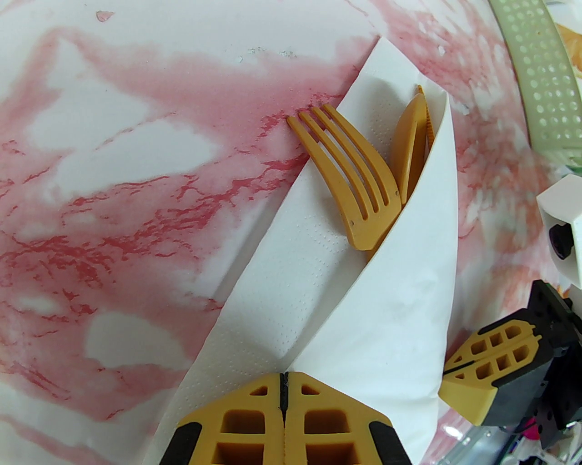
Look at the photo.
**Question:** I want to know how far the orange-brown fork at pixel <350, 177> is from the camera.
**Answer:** Approximately 8.8 cm.

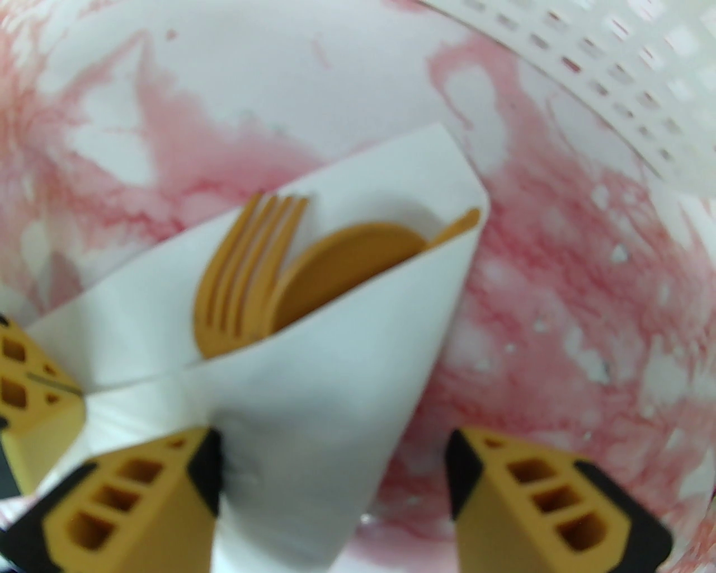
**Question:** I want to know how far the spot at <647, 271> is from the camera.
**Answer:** Approximately 9.2 cm.

